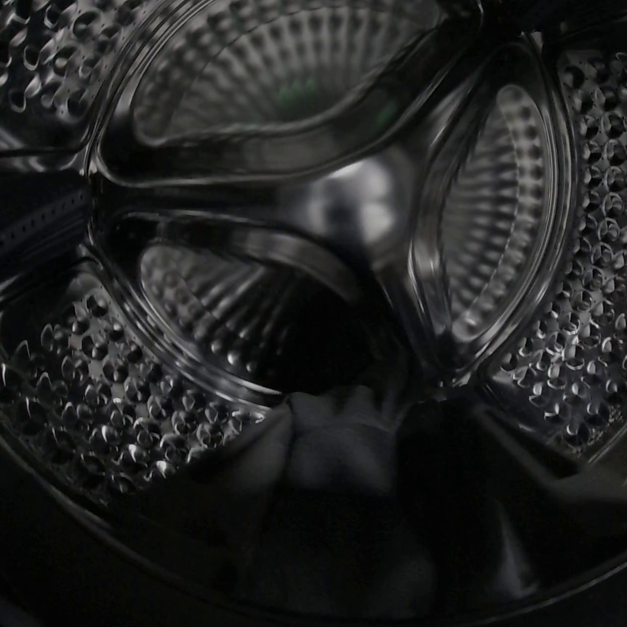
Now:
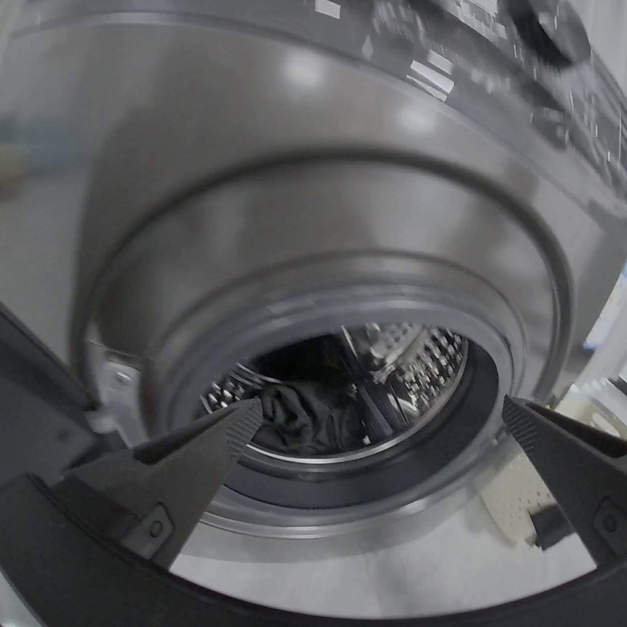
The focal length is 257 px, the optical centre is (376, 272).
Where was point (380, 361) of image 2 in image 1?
[470, 343]
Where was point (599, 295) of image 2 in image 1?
out of view
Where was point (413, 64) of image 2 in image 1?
out of view
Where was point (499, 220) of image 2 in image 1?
out of view
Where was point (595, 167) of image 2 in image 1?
out of view
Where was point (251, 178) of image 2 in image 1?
out of view
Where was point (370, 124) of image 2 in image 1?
out of view
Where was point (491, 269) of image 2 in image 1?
out of view
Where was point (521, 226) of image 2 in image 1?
out of view
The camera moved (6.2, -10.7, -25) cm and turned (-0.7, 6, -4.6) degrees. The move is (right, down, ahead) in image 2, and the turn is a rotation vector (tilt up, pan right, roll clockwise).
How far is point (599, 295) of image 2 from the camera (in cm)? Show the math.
Same point in image 1: out of view, so can't triangulate
Depth by eye ≈ 21.4 cm
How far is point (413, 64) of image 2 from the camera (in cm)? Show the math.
Same point in image 1: out of view, so can't triangulate
Depth by eye ≈ 9.3 cm
